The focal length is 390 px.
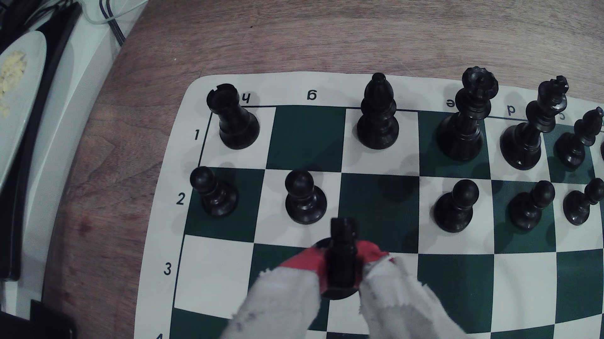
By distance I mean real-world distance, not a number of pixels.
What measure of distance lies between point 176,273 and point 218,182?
0.172 ft

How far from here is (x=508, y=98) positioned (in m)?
0.196

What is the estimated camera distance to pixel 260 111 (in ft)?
0.689

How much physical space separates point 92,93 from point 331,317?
0.887ft

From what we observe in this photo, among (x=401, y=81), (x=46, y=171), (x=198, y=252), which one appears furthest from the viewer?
(x=46, y=171)

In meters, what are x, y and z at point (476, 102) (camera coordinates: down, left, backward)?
(-0.032, -0.067, -0.150)

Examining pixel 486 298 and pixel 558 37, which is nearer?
pixel 486 298

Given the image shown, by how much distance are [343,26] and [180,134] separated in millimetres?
121

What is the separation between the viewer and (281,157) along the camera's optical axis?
19.7cm

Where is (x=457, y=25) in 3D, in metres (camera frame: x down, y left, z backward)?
(-0.101, -0.093, -0.223)

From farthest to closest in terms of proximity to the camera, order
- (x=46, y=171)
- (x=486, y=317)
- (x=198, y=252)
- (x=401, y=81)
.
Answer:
(x=46, y=171) → (x=401, y=81) → (x=198, y=252) → (x=486, y=317)

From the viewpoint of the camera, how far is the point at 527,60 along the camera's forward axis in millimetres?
207

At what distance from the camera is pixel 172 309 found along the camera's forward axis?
0.169 m

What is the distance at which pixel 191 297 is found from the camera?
0.171 meters

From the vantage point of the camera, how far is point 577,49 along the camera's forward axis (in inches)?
8.19

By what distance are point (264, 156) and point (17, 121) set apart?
239 mm

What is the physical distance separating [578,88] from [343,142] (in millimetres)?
167

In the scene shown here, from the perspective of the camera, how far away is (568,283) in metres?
0.149

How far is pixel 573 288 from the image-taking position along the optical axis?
0.482ft

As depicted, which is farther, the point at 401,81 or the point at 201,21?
the point at 201,21

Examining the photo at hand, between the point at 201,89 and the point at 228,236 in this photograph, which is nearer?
the point at 228,236

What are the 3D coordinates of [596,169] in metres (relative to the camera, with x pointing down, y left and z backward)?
(-0.005, -0.166, -0.171)

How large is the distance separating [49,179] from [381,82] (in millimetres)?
260
